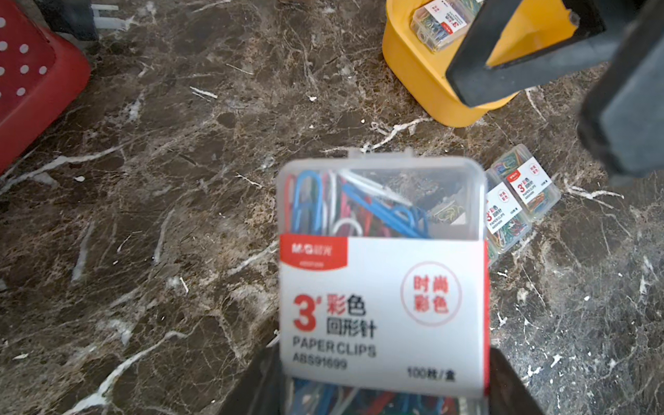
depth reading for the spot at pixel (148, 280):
30.2 centimetres
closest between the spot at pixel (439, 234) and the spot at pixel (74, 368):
the spot at pixel (439, 234)
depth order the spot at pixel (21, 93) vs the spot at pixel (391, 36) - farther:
the spot at pixel (391, 36)
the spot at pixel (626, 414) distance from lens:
32.2 centimetres
